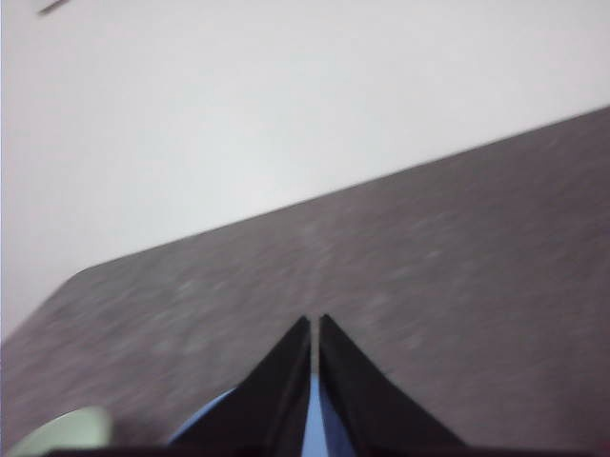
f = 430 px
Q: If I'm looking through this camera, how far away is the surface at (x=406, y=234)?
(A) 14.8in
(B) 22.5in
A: B
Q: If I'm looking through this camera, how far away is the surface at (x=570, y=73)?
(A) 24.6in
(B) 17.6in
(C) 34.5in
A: A
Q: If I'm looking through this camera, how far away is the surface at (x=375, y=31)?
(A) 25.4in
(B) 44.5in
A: A
